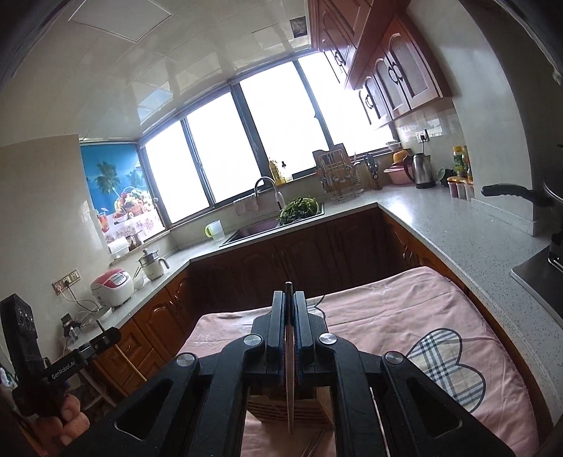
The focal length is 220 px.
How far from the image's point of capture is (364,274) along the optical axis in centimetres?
140.3

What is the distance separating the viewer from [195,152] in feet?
6.67

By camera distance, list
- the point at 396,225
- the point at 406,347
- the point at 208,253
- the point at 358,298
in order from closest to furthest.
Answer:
1. the point at 406,347
2. the point at 358,298
3. the point at 396,225
4. the point at 208,253

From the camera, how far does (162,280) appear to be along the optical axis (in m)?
1.29

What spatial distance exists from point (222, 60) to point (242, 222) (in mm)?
1523

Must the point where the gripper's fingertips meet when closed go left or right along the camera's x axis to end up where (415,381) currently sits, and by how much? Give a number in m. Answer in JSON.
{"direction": "right", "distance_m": 0.038}

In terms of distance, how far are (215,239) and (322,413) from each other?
176.5cm

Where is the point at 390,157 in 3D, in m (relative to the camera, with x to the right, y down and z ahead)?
(0.863, -0.695, 1.560)

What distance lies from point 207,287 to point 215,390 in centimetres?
172.6

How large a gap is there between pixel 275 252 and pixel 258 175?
3.099 feet

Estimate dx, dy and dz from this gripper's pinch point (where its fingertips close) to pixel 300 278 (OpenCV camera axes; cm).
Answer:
(9.7, 22.2, 137.0)

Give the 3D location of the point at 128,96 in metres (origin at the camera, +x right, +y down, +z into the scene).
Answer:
(-1.286, -1.179, 1.102)

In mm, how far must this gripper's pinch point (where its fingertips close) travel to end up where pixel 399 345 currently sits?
368

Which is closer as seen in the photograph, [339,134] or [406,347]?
[406,347]

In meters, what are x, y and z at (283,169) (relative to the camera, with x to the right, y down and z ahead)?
(-0.021, -0.627, 1.840)

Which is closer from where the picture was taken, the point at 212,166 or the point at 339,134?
the point at 339,134

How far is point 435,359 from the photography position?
0.28 metres

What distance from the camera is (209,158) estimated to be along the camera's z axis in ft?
6.74

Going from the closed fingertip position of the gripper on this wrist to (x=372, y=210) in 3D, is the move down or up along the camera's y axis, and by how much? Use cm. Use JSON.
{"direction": "up", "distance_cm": 22.5}

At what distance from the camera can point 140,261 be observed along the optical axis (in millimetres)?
1312

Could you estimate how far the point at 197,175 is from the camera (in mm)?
2116

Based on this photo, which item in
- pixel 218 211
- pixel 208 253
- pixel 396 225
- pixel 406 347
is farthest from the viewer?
pixel 218 211

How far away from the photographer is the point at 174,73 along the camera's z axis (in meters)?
1.17

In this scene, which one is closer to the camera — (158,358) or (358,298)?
(358,298)

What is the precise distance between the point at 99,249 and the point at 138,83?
4.406ft

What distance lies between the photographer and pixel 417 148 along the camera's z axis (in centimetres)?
137.8

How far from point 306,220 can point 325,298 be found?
822mm
